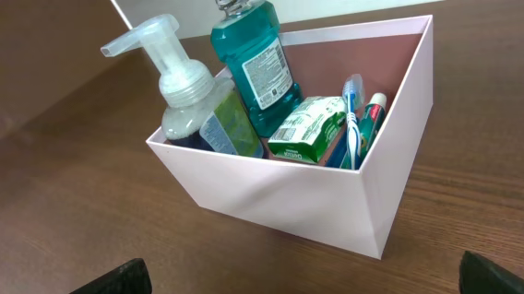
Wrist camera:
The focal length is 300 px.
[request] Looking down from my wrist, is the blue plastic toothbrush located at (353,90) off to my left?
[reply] No
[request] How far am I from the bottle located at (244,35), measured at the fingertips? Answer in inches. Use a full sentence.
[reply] Measured at the fingertips, my distance to the bottle located at (244,35) is 10.0 inches.
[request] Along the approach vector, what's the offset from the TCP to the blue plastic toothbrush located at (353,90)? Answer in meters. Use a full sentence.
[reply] The approach-axis offset between the TCP and the blue plastic toothbrush located at (353,90) is 0.241 meters.
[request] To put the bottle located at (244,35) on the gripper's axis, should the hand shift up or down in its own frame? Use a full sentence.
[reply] In the gripper's frame, pointing straight at the bottle located at (244,35) requires the gripper to move up.
